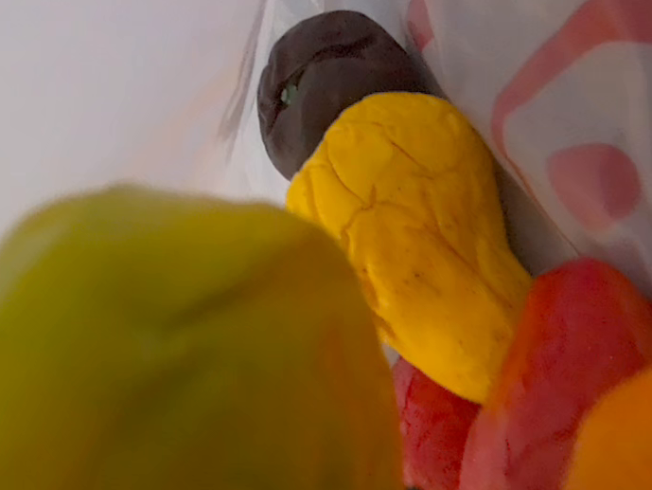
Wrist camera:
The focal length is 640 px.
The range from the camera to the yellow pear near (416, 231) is 0.162 m.
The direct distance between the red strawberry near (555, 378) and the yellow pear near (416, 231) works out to 0.053 m.
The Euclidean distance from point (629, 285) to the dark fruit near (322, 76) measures 0.114 m.
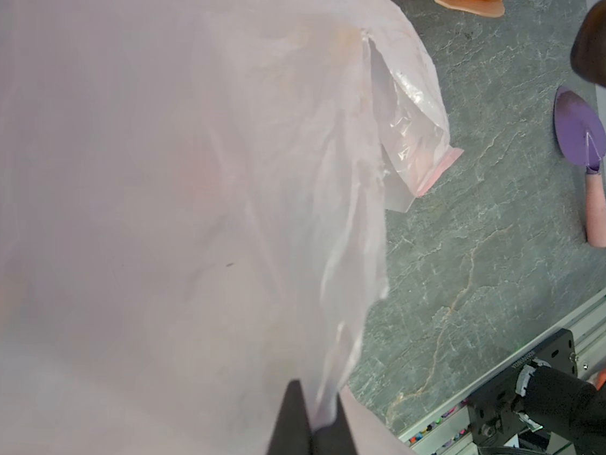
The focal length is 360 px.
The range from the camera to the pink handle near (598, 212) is 0.511 m.
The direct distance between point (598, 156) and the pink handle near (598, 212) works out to 0.073 m.
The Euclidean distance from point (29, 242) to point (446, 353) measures 0.389 m.
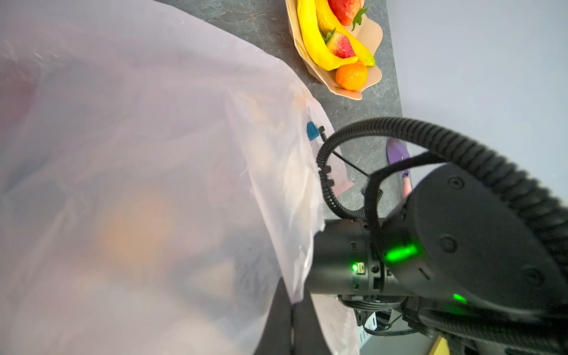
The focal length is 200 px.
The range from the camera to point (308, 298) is 0.078 m.
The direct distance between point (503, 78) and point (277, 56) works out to 0.541 m.
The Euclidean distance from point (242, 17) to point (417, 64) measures 0.526 m.
